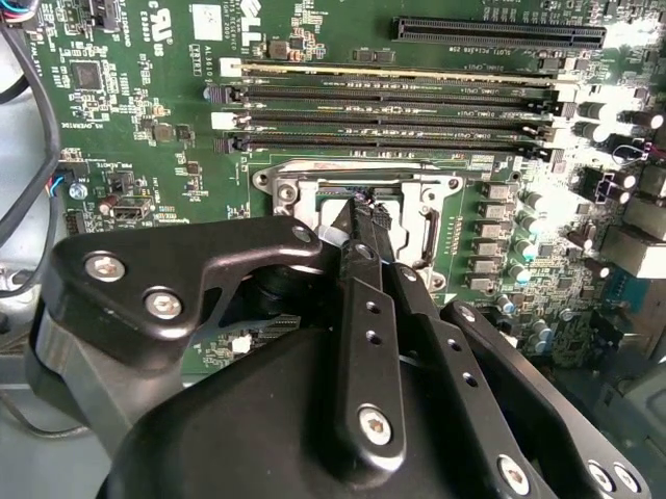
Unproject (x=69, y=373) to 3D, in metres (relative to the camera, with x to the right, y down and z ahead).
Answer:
(-0.046, 0.022, 0.072)

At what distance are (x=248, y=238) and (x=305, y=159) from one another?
0.334 feet

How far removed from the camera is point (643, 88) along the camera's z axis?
0.627ft

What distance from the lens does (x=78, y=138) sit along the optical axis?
18.5cm

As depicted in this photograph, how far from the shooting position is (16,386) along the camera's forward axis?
0.741 ft

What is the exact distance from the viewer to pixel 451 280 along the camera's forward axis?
227mm

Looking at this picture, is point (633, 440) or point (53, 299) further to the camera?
point (633, 440)

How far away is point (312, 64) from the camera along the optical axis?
177 millimetres

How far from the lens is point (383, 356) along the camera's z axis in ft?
0.263

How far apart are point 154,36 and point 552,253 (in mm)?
222

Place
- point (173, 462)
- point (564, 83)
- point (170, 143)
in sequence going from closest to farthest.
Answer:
point (173, 462), point (564, 83), point (170, 143)

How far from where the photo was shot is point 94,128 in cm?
18.4

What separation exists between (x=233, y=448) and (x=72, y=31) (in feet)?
0.609

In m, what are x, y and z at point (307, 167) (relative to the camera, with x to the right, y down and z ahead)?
(-0.011, -0.038, 0.196)

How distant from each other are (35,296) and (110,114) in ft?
0.412

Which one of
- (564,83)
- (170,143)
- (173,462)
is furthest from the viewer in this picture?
(170,143)

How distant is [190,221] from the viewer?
205 mm

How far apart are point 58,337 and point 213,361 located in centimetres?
17.7

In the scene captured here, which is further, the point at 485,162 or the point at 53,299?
the point at 485,162

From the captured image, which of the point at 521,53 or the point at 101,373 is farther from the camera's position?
the point at 521,53

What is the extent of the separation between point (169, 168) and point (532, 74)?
6.79 inches

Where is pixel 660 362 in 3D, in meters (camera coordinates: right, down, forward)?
(0.172, 0.060, 0.214)

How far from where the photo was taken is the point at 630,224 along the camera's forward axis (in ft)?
0.699
